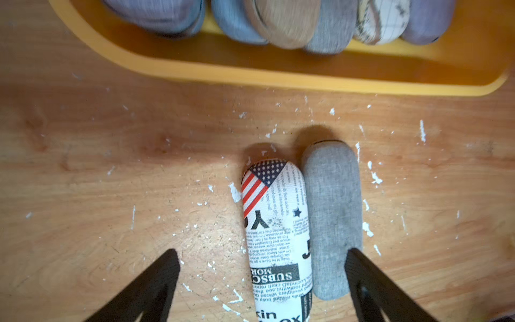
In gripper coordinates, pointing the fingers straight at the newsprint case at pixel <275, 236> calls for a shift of 1.4 centimetres right and 4.5 centimetres down.
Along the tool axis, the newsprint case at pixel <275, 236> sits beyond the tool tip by 5.1 centimetres.
